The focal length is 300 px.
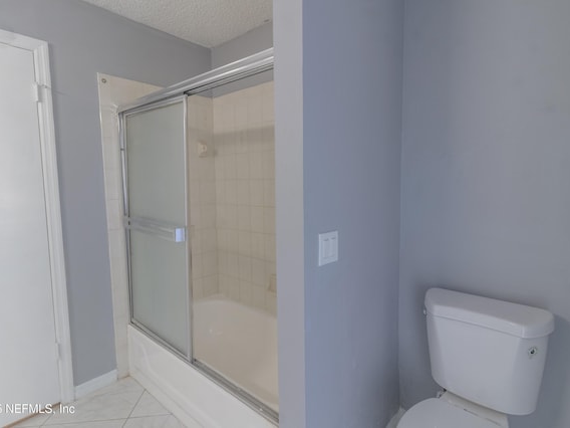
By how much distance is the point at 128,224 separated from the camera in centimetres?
201

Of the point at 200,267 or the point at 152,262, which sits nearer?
the point at 152,262

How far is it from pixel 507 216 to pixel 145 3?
2200 millimetres

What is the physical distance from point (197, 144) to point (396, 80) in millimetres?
1559

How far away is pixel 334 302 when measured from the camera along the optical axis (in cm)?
112

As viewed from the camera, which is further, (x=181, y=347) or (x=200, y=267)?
(x=200, y=267)

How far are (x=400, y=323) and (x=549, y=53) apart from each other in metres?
1.30

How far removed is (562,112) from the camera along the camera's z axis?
110cm

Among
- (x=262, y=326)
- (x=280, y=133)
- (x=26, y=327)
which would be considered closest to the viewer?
(x=280, y=133)

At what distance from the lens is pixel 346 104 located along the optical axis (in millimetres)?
1094

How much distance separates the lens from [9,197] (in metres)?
1.61

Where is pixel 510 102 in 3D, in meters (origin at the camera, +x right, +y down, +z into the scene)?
(0.89, -0.44, 1.20)

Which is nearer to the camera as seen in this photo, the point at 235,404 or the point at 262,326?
the point at 235,404

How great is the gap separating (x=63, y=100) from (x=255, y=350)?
1977 millimetres

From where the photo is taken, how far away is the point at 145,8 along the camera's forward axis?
1.85 m

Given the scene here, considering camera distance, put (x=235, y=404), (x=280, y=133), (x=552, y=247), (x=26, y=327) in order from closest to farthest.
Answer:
(x=280, y=133), (x=552, y=247), (x=235, y=404), (x=26, y=327)

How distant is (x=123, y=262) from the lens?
2062 millimetres

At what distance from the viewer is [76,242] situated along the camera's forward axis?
1852mm

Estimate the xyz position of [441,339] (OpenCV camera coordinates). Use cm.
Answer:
(63, 51, 123)

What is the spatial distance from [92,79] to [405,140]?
6.09 feet

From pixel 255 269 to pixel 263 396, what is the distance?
972 millimetres

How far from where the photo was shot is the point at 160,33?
2.14 meters

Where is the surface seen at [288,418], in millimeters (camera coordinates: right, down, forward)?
(12, 719, 1072)
